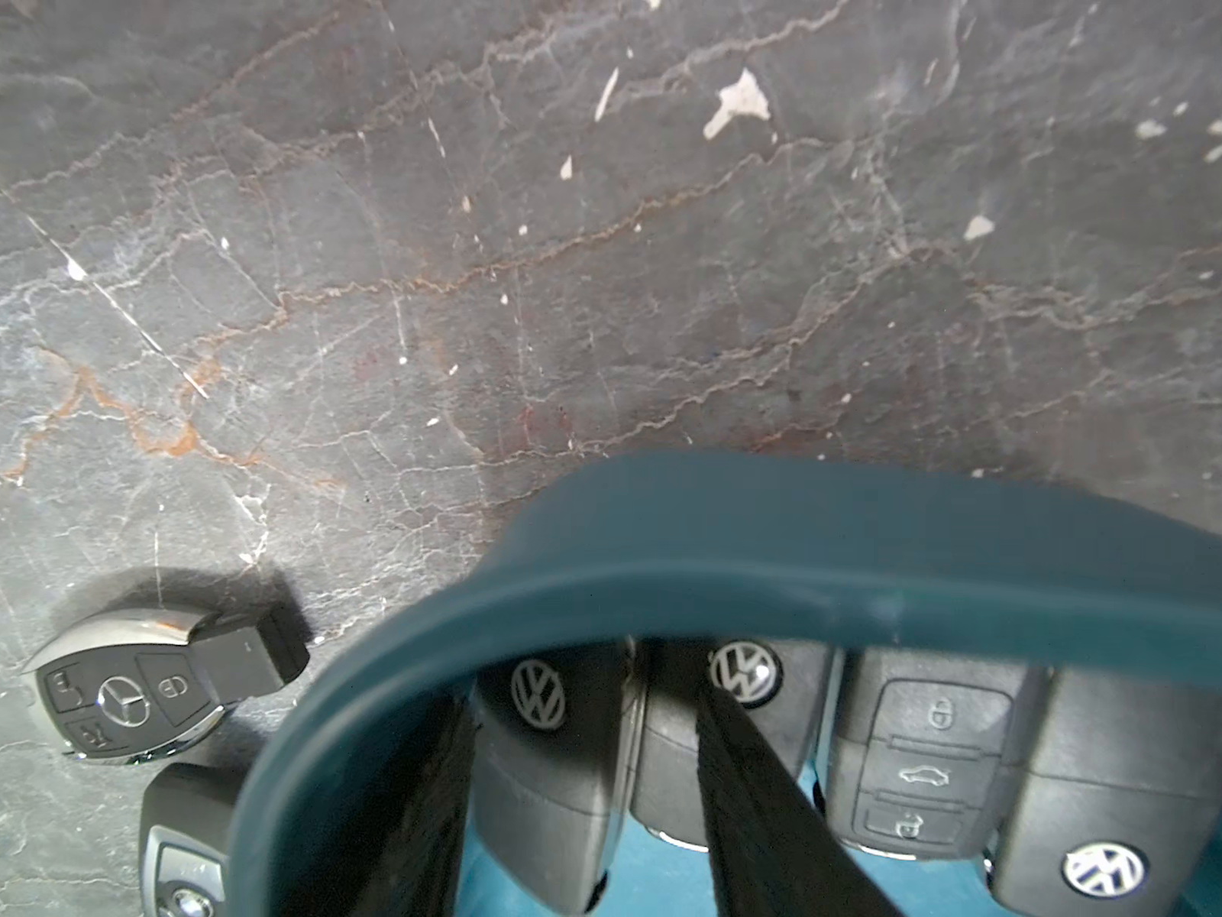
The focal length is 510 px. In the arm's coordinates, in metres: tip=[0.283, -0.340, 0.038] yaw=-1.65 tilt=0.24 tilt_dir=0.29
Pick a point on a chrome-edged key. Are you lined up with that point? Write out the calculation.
Chrome-edged key: at (124, 704)
Spot straight below the gripper: (582, 729)
Offset right in the picture ~ -0.109 m
Offset up in the picture ~ -0.013 m, ignoring height (the point only appears above the landing spot because of the viewpoint)
Picture right, in the arm's axes = (cos(yaw), sin(yaw)) = (cos(-1.65), sin(-1.65)) = (-0.079, -0.997)
Picture up, in the arm's axes = (-sin(yaw), cos(yaw)) = (0.997, -0.079)
Move = offset right * picture right + offset up * picture up = -0.109 * (-0.079, -0.997) + (-0.013) * (0.997, -0.079) = (-0.004, 0.110) m
New position = tip + move = (0.283, -0.340) + (-0.004, 0.110) = (0.279, -0.230) m
Length of the move = sqrt((-0.004)**2 + 0.110**2) = 0.110 m
Lined up (within 0.02 m)? 0.110 >= 0.02, so no
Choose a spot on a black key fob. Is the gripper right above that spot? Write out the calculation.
Black key fob: at (538, 754)
Spot straight below the gripper: (582, 729)
Offset right in the picture ~ -0.009 m
Offset up in the picture ~ -0.004 m
Picture right, in the arm's axes = (cos(yaw), sin(yaw)) = (cos(-1.65), sin(-1.65)) = (-0.079, -0.997)
Picture up, in the arm's axes = (-sin(yaw), cos(yaw)) = (0.997, -0.079)
Move = offset right * picture right + offset up * picture up = -0.009 * (-0.079, -0.997) + (-0.004) * (0.997, -0.079) = (-0.003, 0.009) m
New position = tip + move = (0.283, -0.340) + (-0.003, 0.009) = (0.280, -0.331) m
Length of the move = sqrt((-0.003)**2 + 0.009**2) = 0.009 m
Lined up (within 0.02 m)? 0.009 < 0.02, so yes
